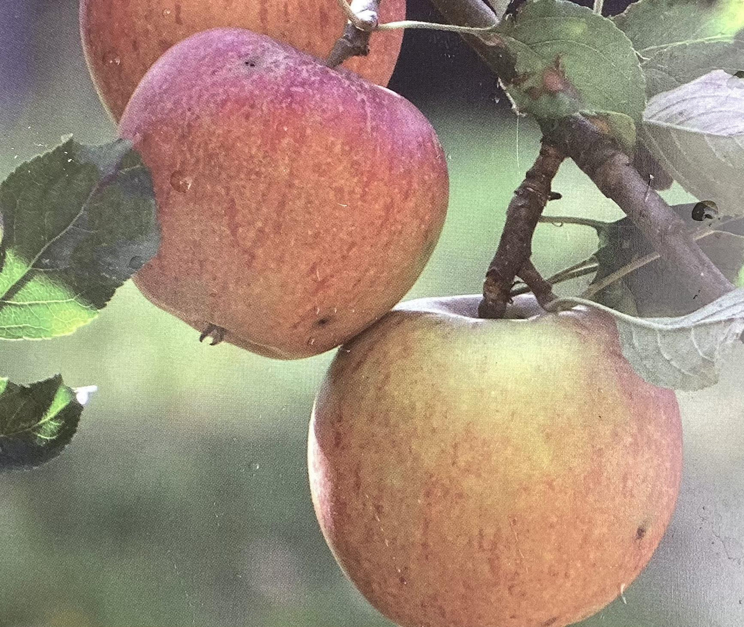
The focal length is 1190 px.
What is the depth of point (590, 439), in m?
0.238
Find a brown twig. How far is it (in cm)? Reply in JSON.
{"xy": [641, 205], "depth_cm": 24.4}
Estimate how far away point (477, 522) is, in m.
0.239
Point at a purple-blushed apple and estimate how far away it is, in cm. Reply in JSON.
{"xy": [282, 192], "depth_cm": 22.1}
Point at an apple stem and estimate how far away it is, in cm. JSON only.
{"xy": [521, 237], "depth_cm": 25.8}
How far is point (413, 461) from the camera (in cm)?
24.2
